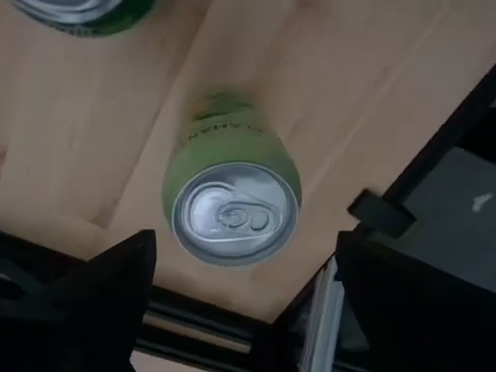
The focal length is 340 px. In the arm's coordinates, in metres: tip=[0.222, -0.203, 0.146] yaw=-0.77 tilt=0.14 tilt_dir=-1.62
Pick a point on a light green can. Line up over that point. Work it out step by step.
Light green can: at (230, 182)
Going straight down, the gripper lands at: (236, 203)
Gap right in the picture ~ -0.002 m
Gap up in the picture ~ 0.009 m
Picture right, in the arm's axes = (cos(yaw), sin(yaw)) = (cos(-0.77), sin(-0.77)) = (0.718, -0.696)
Picture up, in the arm's axes = (-sin(yaw), cos(yaw)) = (0.696, 0.718)
Move = gap right * picture right + gap up * picture up = -0.002 * (0.718, -0.696) + 0.009 * (0.696, 0.718) = (0.005, 0.008) m
Goal = tip + move = (0.222, -0.203) + (0.005, 0.008) = (0.227, -0.195) m
Distance to move = sqrt(0.005**2 + 0.008**2) = 0.009 m
Lined up to begin with (within 0.02 m)? 0.009 < 0.02, so yes
